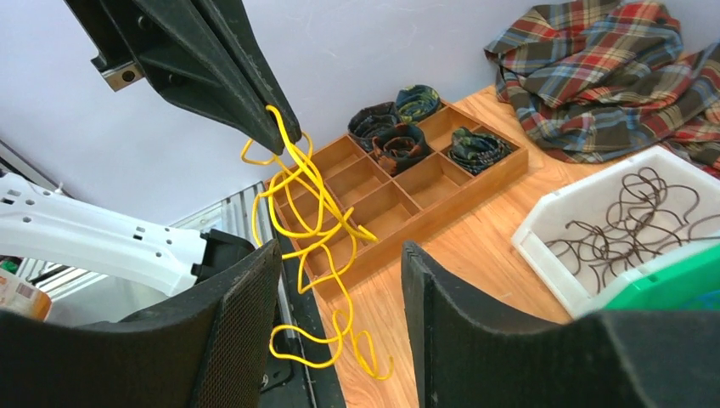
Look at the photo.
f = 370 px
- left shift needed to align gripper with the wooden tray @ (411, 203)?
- no
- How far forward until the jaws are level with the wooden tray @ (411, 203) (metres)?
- About 0.248 metres along the axis.
